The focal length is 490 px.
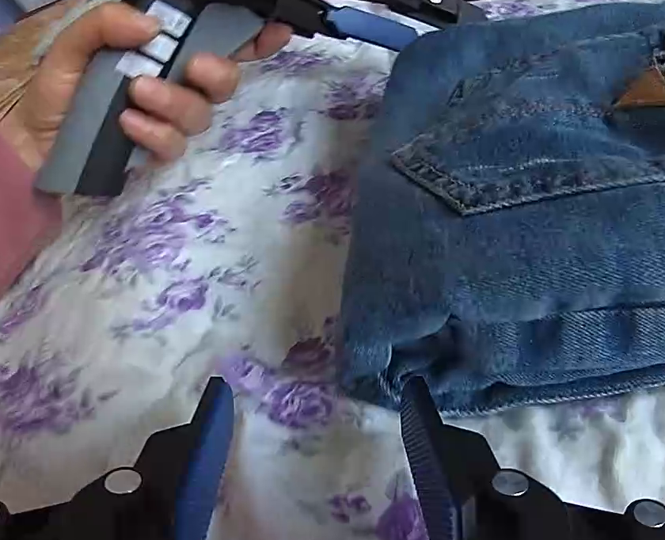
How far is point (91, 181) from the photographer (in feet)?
0.660

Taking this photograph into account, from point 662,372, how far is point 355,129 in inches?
8.35

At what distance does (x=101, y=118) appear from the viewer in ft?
0.621

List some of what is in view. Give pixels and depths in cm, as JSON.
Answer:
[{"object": "floral bedspread", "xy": [173, 283], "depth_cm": 21.3}]

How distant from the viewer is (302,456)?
5.86 inches

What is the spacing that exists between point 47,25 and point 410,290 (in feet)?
2.935

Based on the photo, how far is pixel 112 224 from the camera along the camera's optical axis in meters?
0.260

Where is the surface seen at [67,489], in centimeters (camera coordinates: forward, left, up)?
(14.3, 9.4, -7.9)

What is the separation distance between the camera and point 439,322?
0.392 feet

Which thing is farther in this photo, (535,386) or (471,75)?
(471,75)

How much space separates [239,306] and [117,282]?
6.7 centimetres

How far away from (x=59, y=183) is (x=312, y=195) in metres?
0.125

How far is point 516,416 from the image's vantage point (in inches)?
5.43

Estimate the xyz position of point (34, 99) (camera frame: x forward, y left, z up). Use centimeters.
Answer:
(19.1, 14.2, 8.2)

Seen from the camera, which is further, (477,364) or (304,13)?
(304,13)

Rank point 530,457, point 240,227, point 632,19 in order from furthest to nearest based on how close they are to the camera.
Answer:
point 240,227 > point 632,19 > point 530,457

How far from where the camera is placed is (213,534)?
0.439 ft

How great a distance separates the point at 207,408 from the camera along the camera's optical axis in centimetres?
10.2
